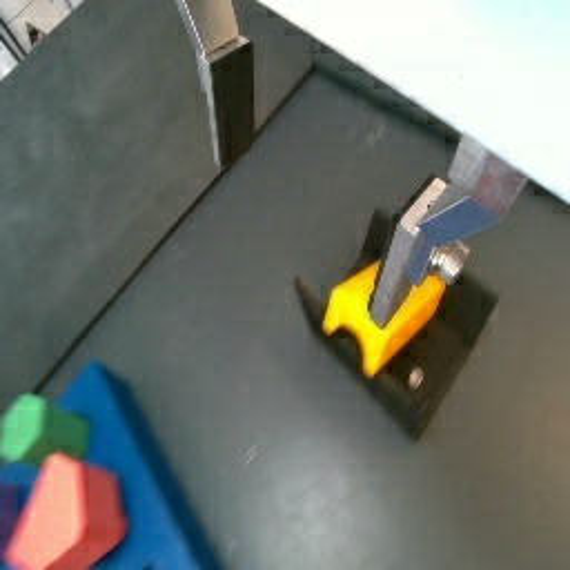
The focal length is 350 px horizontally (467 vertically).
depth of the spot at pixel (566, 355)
27.8 centimetres

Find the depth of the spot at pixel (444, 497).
26.4 centimetres

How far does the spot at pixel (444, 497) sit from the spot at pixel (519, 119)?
26.1 centimetres

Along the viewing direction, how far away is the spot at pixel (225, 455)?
32.2 centimetres

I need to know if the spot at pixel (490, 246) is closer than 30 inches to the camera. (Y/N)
Y

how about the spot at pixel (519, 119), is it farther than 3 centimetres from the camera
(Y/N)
Y

